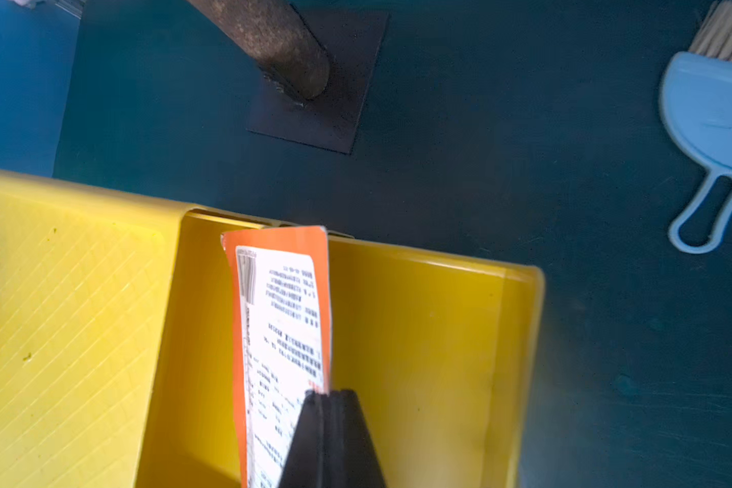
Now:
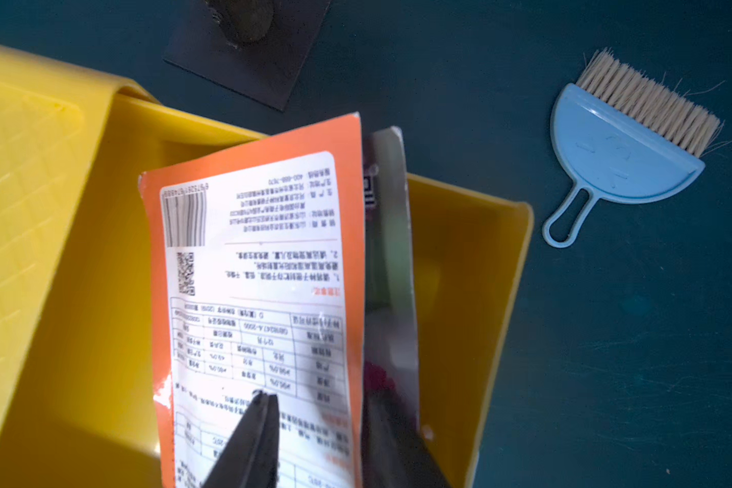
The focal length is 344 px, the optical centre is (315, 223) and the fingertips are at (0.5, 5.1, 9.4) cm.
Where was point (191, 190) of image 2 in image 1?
[249, 254]
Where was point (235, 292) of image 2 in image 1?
[267, 355]
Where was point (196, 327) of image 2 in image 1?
[252, 372]
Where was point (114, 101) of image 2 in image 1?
[182, 223]
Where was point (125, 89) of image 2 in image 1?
[190, 210]
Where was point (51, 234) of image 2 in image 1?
[154, 326]
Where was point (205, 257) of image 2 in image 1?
[254, 316]
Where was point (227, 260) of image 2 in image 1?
[264, 325]
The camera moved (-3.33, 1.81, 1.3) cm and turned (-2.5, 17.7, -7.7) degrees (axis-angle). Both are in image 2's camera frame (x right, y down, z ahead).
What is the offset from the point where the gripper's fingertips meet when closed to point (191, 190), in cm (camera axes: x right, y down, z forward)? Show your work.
Match in image 1: (249, 254)
Lens distortion: small
Corrected for the turn = (249, 254) rotated by (2.5, -17.7, 7.7) degrees = (125, 224)
Shift in x = 125 - 191 = -66 px
Pixels from centre = 125 - 315 = -190 px
Depth = (focal length × move right - pixels from centre × move ahead) / shift = (344 × (-3.33) - (-190) × 1.3) / (-66) = (-1145.52 - (-247)) / (-66) = -898.52 / (-66) = 13.6 cm
Right of the camera = (x - centre x) × depth / focal length = (191 - 315) × 13.6 / 344 = -4.9 cm
Down from the camera = (y - centre y) × depth / focal length = (190 - 223) × 13.6 / 344 = -1.3 cm
From the fingertips = (right, down, depth) - fingertips = (-4.9, -1.3, 13.6) - (0.5, 5.1, 9.4) = (-5.4, -6.4, 4.2) cm
Between the fingers? no
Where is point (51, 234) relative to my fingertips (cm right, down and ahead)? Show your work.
Match in image 1: (154, 326)
Lens distortion: small
Corrected for the turn = (154, 326) rotated by (2.5, -17.7, 7.7) degrees = (-16, 297)
Shift in x = -16 - 51 = -67 px
Pixels from centre = -16 - 315 = -331 px
Depth = (focal length × move right - pixels from centre × move ahead) / shift = (344 × (-3.33) - (-331) × 1.3) / (-67) = (-1145.52 - (-430.3)) / (-67) = -715.22 / (-67) = 10.7 cm
Right of the camera = (x - centre x) × depth / focal length = (51 - 315) × 10.7 / 344 = -8.2 cm
Down from the camera = (y - centre y) × depth / focal length = (234 - 223) × 10.7 / 344 = 0.3 cm
From the fingertips = (right, down, depth) - fingertips = (-8.2, 0.3, 10.7) - (0.5, 5.1, 9.4) = (-8.7, -4.8, 1.3) cm
Between the fingers? no
